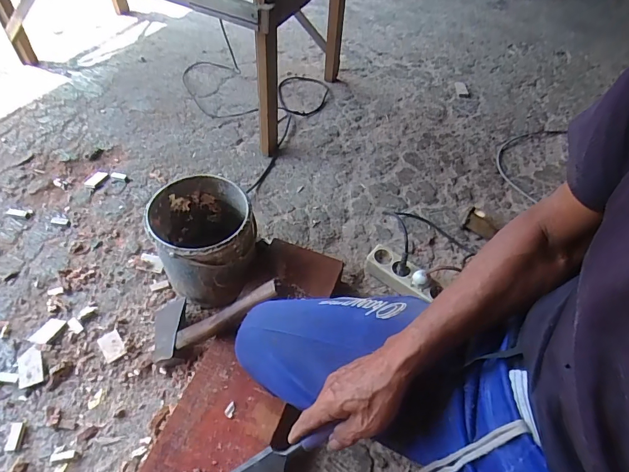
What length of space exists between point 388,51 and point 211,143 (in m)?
0.815

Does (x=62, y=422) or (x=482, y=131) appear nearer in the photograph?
(x=62, y=422)

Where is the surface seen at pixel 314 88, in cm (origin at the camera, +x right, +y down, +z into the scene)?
(-0.1, -46.7, 127.5)

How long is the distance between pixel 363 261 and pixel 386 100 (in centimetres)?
64.2

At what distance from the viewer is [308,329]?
537mm

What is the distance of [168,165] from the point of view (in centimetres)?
101.6

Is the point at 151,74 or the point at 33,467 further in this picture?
the point at 151,74

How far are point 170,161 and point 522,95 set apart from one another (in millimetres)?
1171

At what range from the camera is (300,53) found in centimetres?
140.3

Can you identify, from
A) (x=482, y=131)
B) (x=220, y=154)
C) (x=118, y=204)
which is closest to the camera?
(x=118, y=204)

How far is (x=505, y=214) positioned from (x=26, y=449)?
107.0 cm

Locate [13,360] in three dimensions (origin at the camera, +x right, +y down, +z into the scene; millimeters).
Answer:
(-518, 215, 691)

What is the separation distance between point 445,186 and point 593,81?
86.0 centimetres

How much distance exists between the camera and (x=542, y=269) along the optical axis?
0.411m

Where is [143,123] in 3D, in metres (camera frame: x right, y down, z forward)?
(-0.469, -0.307, 1.101)

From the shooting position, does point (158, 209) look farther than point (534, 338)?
Yes

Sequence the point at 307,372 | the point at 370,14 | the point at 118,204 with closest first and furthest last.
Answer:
1. the point at 307,372
2. the point at 118,204
3. the point at 370,14

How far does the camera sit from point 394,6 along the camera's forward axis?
1.726 metres

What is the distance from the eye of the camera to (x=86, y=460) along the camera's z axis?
2.013 feet

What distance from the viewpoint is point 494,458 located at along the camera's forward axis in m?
0.368

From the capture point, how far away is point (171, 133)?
3.559 feet

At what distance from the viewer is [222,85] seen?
1.220 meters

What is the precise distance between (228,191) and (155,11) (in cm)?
108.7
